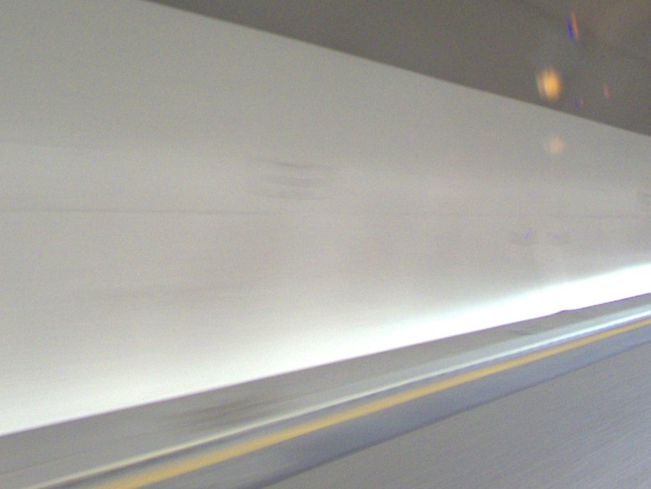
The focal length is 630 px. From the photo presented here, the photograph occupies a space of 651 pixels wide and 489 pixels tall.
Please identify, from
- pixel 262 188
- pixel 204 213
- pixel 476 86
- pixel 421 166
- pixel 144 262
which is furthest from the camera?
pixel 476 86

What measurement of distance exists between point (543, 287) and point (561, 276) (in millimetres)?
730

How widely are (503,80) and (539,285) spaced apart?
2902 mm

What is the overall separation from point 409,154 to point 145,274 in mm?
3655

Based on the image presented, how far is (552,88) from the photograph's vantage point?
30.7 ft

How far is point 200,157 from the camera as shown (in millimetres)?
5300

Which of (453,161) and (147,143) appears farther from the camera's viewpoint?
(453,161)

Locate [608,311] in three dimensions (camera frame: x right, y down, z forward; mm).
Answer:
(4164, 946, 9672)

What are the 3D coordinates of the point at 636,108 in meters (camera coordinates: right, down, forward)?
(5.59, -2.37, 11.67)

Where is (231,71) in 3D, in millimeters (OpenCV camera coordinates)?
(-825, -1448, 5369)

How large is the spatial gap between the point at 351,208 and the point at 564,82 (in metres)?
4.82

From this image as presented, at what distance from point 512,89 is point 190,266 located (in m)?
5.53

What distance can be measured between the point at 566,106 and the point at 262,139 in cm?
604

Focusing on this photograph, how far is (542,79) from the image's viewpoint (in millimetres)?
9071

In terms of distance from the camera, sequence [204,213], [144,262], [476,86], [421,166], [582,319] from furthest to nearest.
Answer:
[582,319] → [476,86] → [421,166] → [204,213] → [144,262]

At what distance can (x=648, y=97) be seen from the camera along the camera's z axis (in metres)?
11.8

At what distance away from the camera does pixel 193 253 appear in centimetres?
518

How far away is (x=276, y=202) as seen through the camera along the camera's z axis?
233 inches

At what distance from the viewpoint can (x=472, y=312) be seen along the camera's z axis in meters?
7.89

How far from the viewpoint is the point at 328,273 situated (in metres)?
6.30

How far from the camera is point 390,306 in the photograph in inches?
270

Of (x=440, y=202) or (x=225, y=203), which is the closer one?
(x=225, y=203)
